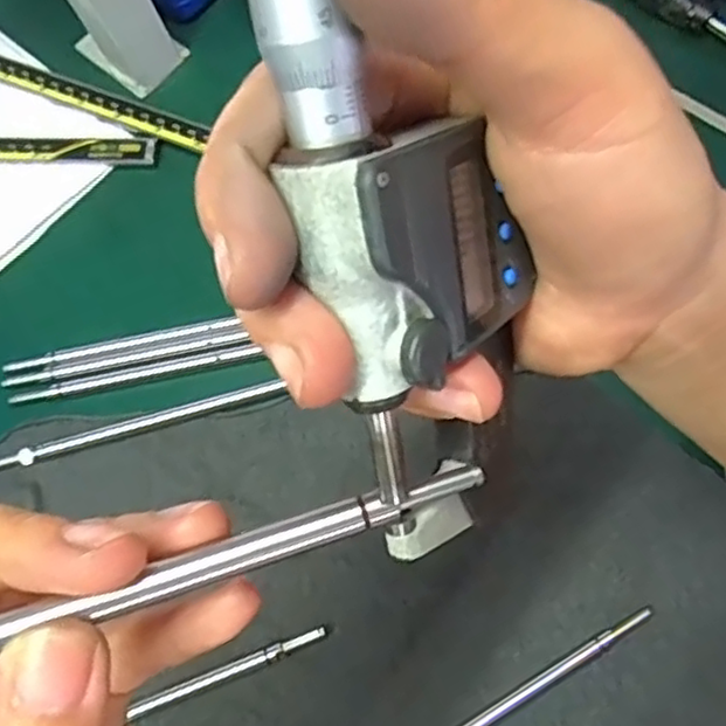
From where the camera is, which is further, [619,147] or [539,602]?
[539,602]

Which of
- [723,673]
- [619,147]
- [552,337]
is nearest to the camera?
[619,147]

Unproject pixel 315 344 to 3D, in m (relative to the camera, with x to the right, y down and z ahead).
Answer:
(-0.008, -0.003, 0.129)

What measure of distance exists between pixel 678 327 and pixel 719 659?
0.21 meters

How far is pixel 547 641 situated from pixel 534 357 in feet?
0.67

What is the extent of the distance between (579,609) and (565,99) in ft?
0.89

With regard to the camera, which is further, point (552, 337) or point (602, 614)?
point (602, 614)

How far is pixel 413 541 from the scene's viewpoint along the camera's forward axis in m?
0.16

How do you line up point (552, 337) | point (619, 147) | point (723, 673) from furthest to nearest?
point (723, 673) > point (552, 337) > point (619, 147)

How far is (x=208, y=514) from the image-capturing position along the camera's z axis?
153 millimetres

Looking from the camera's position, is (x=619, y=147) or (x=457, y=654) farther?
(x=457, y=654)

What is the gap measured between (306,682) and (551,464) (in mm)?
147

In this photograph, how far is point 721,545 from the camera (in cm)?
32.6

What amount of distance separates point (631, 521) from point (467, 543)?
0.08 meters

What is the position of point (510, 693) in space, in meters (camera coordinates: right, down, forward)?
(0.065, 0.145, 0.322)

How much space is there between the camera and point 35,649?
13.8 centimetres

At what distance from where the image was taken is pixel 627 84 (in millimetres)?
122

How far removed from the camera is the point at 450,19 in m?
0.11

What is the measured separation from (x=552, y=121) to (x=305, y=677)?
0.930 ft

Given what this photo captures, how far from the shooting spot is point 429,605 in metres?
0.34

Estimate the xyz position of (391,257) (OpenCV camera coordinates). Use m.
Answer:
(0.005, -0.017, 0.122)

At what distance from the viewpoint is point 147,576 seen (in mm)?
146

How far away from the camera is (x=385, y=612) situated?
1.114ft
